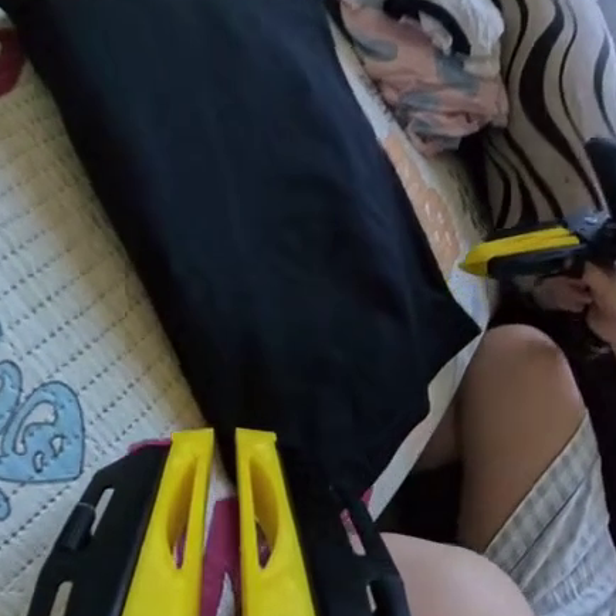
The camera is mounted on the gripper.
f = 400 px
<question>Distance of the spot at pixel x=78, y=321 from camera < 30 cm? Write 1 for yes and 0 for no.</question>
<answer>1</answer>
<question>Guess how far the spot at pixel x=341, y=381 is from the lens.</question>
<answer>28.9 cm</answer>
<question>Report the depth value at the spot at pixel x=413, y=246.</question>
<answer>41.9 cm</answer>
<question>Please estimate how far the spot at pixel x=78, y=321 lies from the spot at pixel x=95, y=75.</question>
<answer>14.9 cm</answer>
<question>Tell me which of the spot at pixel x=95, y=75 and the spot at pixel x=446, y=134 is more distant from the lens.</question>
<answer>the spot at pixel x=446, y=134</answer>
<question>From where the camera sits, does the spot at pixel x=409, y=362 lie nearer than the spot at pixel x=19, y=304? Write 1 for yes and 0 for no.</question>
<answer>0</answer>
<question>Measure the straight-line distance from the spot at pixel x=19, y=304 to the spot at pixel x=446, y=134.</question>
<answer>60.6 cm</answer>
